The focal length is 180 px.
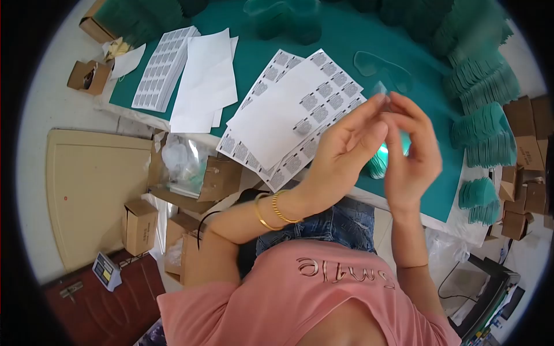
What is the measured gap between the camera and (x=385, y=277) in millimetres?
184

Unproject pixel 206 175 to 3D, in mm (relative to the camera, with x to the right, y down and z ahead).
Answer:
(-336, 1, 682)

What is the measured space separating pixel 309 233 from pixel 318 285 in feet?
0.668

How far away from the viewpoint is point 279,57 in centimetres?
31.6

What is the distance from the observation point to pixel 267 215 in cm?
23.7

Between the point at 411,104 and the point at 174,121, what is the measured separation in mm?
465

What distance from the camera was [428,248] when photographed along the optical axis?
0.811 metres

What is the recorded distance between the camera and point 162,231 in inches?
41.14

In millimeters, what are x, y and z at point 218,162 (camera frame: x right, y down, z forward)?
(-295, -54, 712)

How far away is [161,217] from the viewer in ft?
3.463

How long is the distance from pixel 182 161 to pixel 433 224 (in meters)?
1.014

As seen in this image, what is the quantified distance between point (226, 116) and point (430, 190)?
0.492m

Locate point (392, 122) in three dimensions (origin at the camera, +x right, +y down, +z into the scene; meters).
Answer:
(0.102, -0.052, 0.148)

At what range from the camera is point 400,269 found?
10.69 inches

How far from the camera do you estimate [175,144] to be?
28.59 inches

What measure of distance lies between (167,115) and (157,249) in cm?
129.7

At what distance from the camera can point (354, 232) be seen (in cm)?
42.8
